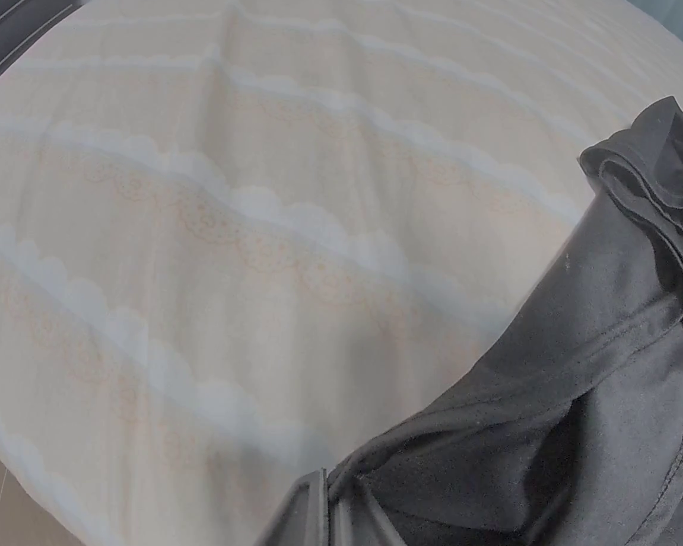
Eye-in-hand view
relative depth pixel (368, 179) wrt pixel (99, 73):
-0.04 meters
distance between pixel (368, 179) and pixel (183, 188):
0.08 meters
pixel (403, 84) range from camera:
0.16 meters
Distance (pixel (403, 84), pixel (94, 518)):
0.25 meters
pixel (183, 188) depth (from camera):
0.12 meters
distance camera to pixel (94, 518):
0.07 meters
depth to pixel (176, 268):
0.11 meters
